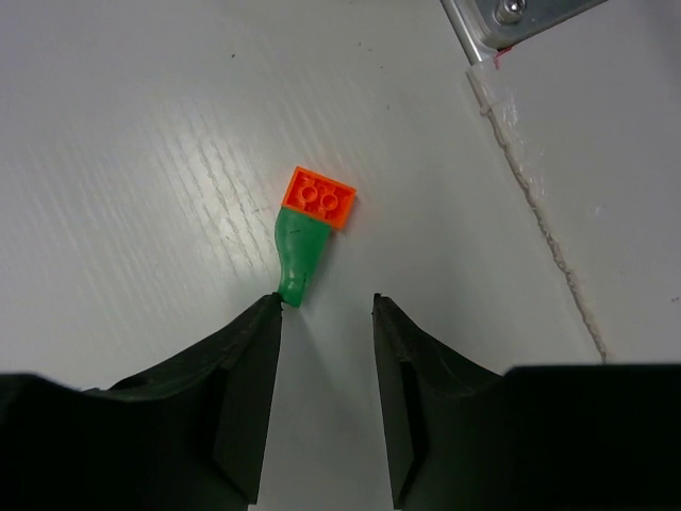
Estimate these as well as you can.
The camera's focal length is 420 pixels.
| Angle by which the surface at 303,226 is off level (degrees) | 4° |
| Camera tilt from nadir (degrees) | 4° |
